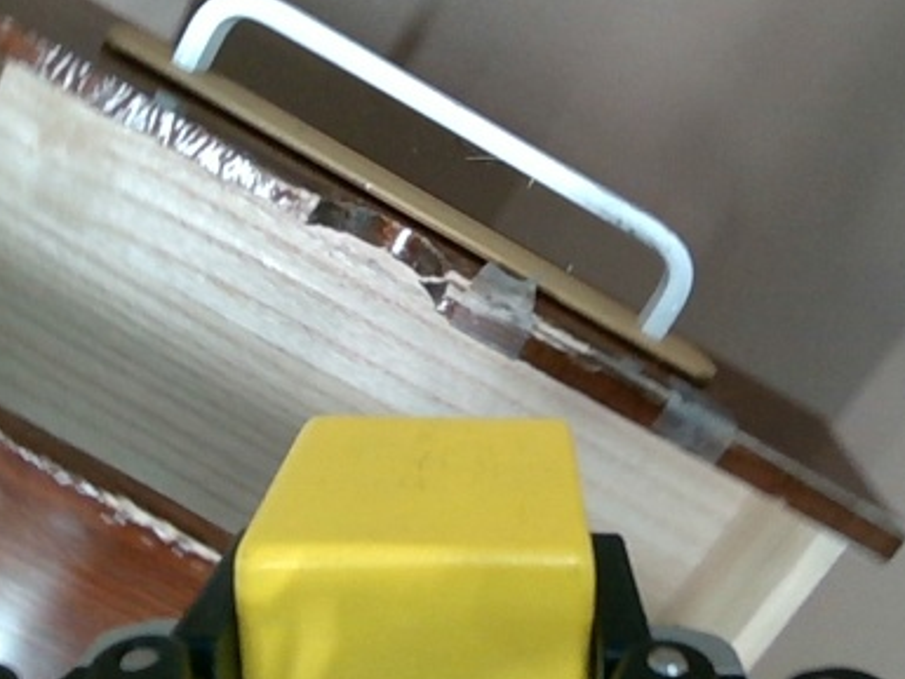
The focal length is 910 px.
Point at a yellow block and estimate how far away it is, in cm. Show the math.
Pixel: (412, 567)
Edges: (240, 615), (591, 615)
Apparent size = 591 - 240 = 351 px
Physical size ~ 4.8 cm
Distance from the camera = focal length * physical size / apparent size = 910 * 4.8 / 351 = 12.4 cm
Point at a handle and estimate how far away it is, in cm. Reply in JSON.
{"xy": [231, 8], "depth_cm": 25.7}
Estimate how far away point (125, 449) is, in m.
0.332
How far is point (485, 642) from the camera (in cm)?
12.6
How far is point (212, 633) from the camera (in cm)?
12.3
